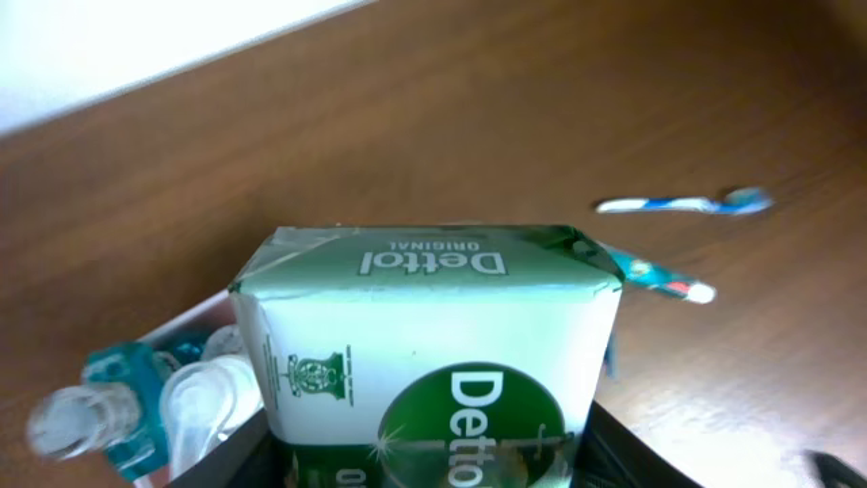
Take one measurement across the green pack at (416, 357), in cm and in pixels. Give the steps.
Physical size ≈ 5.1 cm
Edges: (251, 357), (602, 357)
Size in the image = 602 - 251 = 351 px
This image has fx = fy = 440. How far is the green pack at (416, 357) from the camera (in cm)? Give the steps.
Depth = focal length * physical size / size in the image = 440 * 5.1 / 351 = 6.4 cm
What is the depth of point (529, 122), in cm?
47.2
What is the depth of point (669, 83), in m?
0.505
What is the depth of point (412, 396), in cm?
6.3
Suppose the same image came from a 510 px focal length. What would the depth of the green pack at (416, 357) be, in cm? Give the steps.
Depth = focal length * physical size / size in the image = 510 * 5.1 / 351 = 7.4 cm
